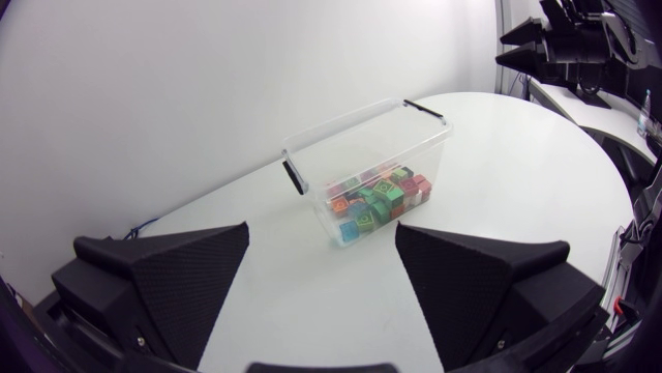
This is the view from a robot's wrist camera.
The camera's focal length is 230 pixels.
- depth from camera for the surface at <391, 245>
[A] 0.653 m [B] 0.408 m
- [B] 0.408 m
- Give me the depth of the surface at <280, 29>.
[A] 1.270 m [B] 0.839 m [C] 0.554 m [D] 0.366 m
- [C] 0.554 m
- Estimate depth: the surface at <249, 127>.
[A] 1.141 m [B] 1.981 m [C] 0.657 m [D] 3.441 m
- [C] 0.657 m
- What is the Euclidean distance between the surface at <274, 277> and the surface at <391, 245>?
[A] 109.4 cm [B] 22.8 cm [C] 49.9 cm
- [B] 22.8 cm
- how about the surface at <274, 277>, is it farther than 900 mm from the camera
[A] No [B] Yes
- [A] No
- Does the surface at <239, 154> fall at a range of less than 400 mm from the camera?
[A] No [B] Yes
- [A] No
